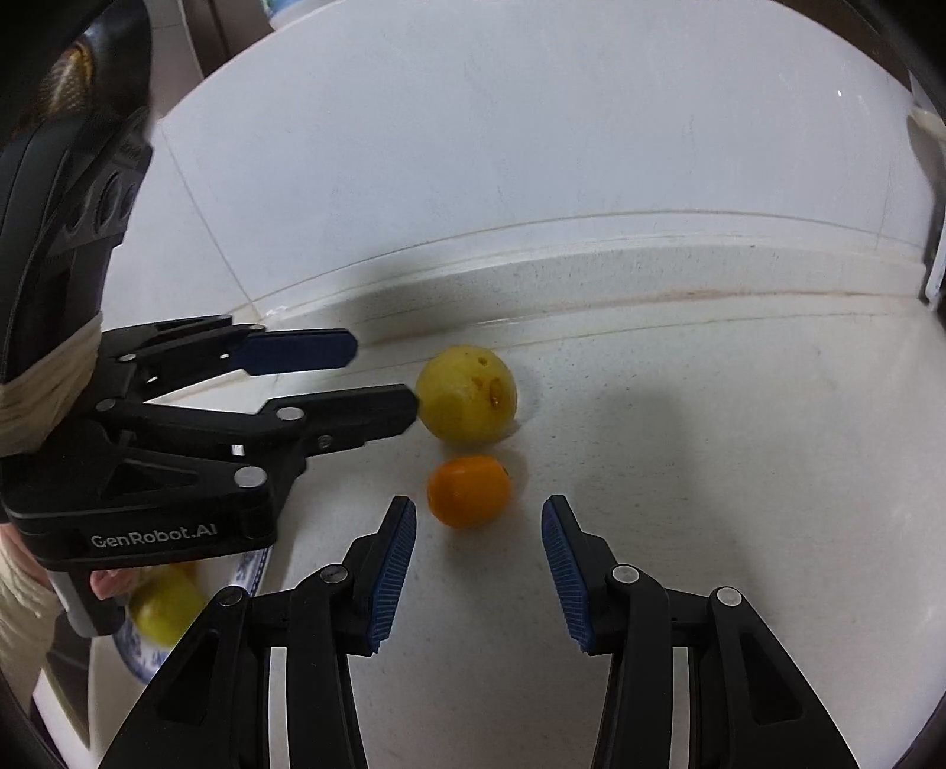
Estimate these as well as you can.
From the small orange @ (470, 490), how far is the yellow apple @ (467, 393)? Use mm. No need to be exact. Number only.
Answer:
41
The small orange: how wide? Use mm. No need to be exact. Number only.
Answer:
36
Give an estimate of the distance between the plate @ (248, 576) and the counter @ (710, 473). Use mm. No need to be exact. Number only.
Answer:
233
